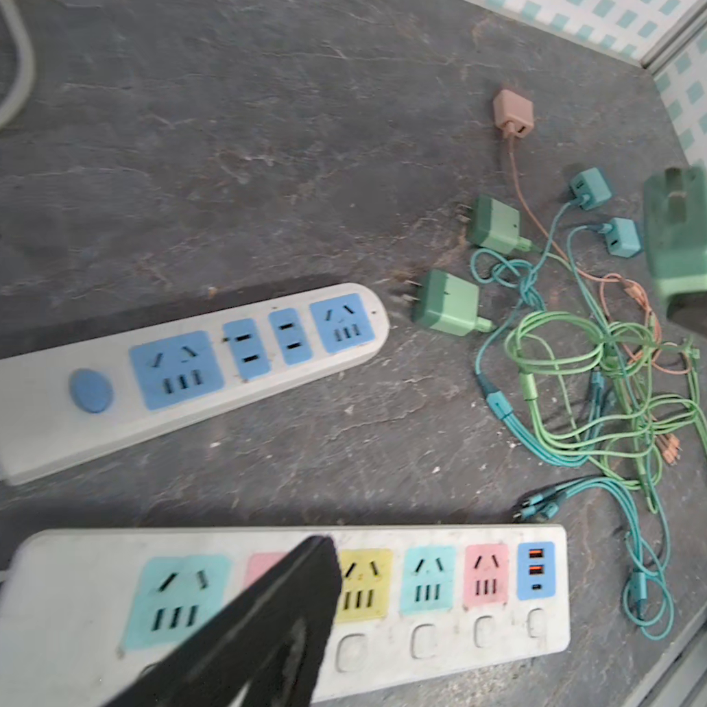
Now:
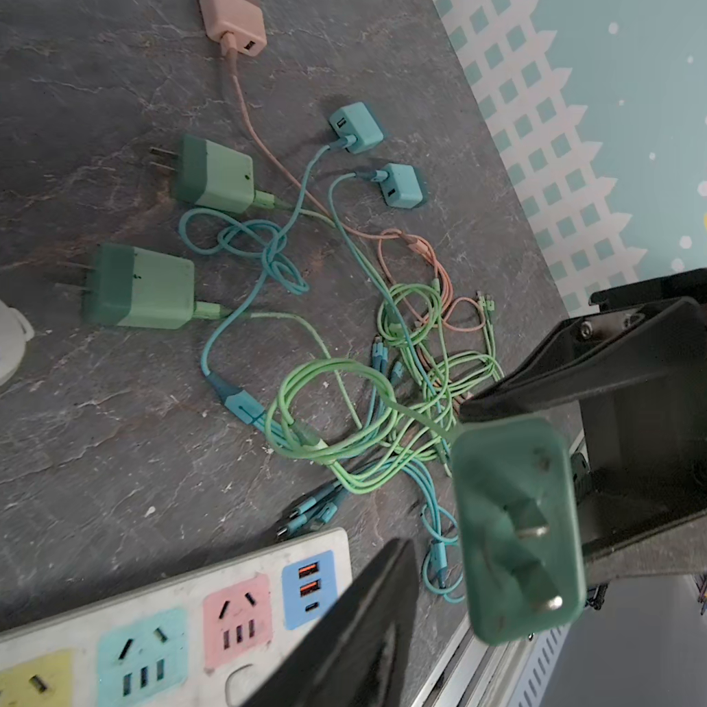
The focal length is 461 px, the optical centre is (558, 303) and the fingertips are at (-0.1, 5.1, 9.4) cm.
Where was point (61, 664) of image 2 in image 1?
[386, 560]
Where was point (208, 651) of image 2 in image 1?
[465, 591]
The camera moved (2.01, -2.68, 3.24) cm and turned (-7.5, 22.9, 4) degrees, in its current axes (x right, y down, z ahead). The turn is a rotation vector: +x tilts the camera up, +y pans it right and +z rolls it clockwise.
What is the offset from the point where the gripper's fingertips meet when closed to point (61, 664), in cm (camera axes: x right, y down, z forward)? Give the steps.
Match in image 1: (386, 560)
Lens distortion: small
Corrected for the turn = (386, 560) rotated by (7.5, -22.9, -4) degrees = (171, 560)
Parallax in x = 171 − 61 = 110 px
Pixels from centre = 171 − 558 = -387 px
Depth = (focal length × move right − pixels from centre × move ahead) ÷ parallax = (461 × 2.01 − (-387) × 3.24) ÷ 110 = (926.61 − (-1253.88)) ÷ 110 = 2180.49 ÷ 110 = 19.8 cm
Right of the camera ≈ -21.4 cm
Down from the camera ≈ 14.5 cm
From the fingertips = (right, down, depth) − fingertips = (-21.4, 14.5, 19.8) − (-0.1, 5.1, 9.4) = (-21.3, 9.4, 10.4) cm
If I closed now, would that point be between the fingertips? no
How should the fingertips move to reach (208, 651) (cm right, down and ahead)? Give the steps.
Match in image 1: (465, 591)
Lens distortion: small
Corrected for the turn = (465, 591) rotated by (7.5, -22.9, -4) degrees = (283, 564)
Parallax in y = 564 − 651 = -87 px
Pixels from centre = 564 − 303 = 261 px
Depth = (focal length × move down − pixels from centre × move ahead) ÷ parallax = (461 × (-2.68) − 261 × 3.24) ÷ (-87) = (-1235.48 − 845.64) ÷ (-87) = -2081.12 ÷ (-87) = 23.9 cm
Right of the camera ≈ -18.2 cm
Down from the camera ≈ 16.9 cm
From the fingertips = (right, down, depth) − fingertips = (-18.2, 16.9, 23.9) − (-0.1, 5.1, 9.4) = (-18.1, 11.8, 14.5) cm
If I closed now, would that point be between the fingertips? no
